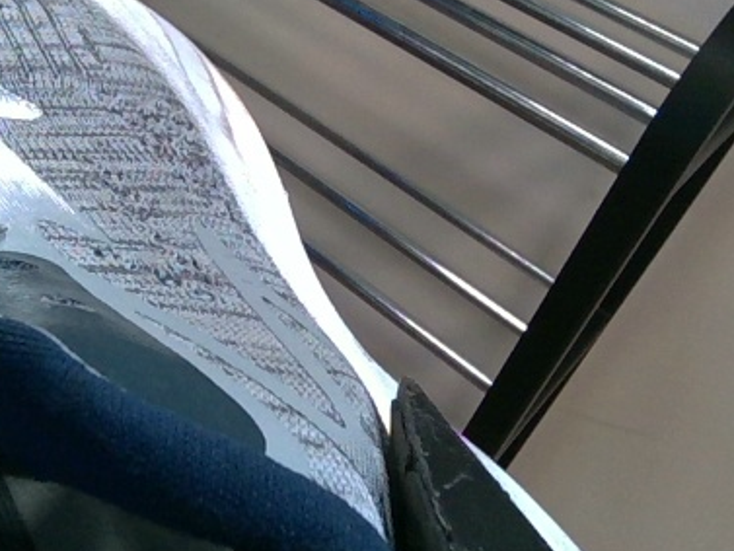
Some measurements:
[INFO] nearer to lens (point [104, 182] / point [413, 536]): Point [413, 536]
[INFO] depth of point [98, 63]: 139 mm
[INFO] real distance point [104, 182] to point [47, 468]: 61 mm
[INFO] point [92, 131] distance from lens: 126 mm
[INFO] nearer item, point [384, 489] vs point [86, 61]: Point [384, 489]
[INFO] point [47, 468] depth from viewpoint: 65 mm
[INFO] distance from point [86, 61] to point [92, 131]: 21 mm
